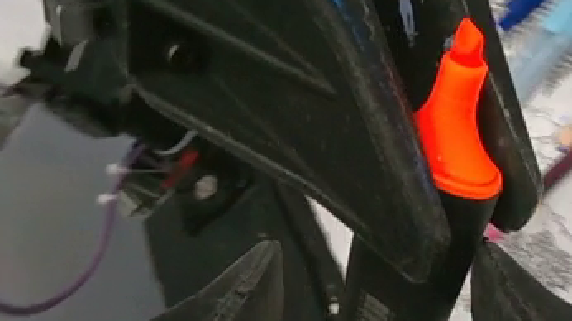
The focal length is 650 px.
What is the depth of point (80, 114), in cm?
43.6
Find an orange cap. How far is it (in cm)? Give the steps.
Position in the image: (458, 159)
Edge pixels: (446, 53), (465, 197)
Size in the image = sqrt((465 - 446)**2 + (197 - 53)**2) = 145 px
Actual size ~ 2.6 cm
Depth = focal length * actual size / size in the image = 650 * 2.6 / 145 = 11.7 cm
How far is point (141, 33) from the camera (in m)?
0.13
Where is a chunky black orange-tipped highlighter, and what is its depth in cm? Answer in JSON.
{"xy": [392, 316], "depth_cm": 13.7}
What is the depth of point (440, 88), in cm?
11.4
